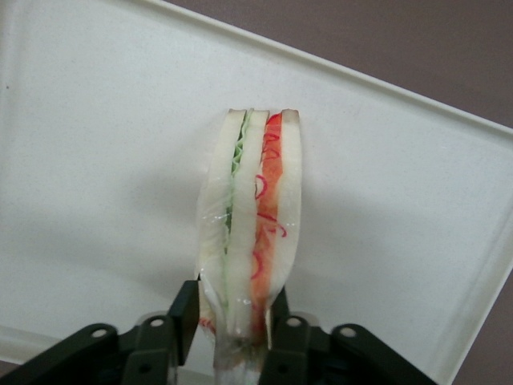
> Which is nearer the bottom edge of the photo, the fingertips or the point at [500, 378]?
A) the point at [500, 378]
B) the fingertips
A
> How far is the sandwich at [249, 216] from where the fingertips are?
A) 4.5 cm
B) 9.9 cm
A
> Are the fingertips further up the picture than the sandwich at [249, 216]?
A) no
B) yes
A
